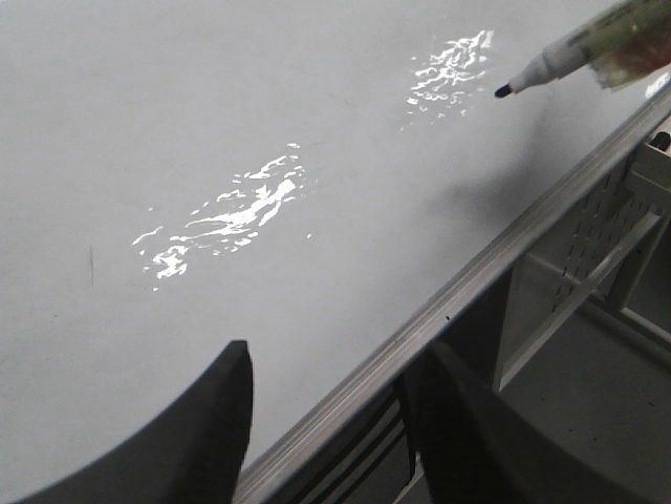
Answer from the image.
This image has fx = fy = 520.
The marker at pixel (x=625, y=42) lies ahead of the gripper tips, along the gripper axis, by 0.13 m.
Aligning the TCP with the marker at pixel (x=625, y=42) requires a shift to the right.
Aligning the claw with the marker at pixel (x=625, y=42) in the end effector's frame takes 0.12 m to the right and 0.07 m up.
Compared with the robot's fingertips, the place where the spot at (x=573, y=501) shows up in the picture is lower.
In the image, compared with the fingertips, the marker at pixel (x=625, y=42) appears higher.
